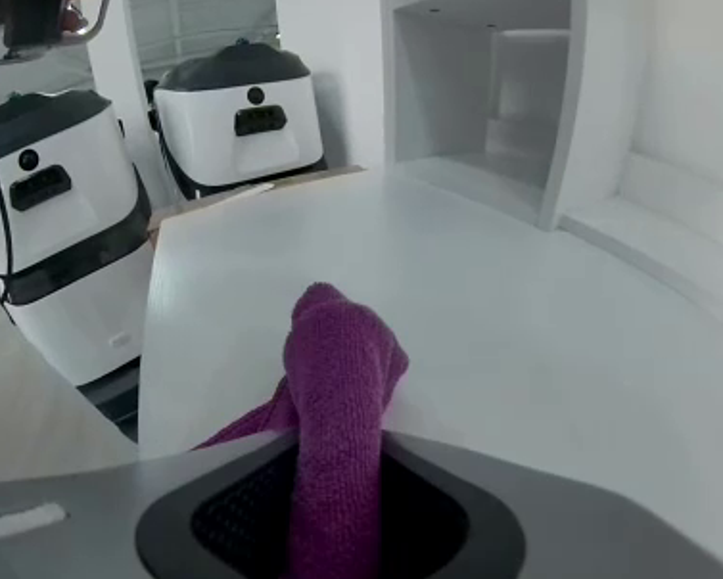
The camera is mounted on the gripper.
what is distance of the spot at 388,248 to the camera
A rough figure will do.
Approximately 10 inches.

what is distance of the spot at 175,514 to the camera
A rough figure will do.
Approximately 2 inches.

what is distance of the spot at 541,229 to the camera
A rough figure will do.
Approximately 11 inches.

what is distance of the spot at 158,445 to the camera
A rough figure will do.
Approximately 4 inches.

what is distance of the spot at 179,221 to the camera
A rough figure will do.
Approximately 13 inches.

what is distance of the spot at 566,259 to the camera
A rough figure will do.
Approximately 9 inches.

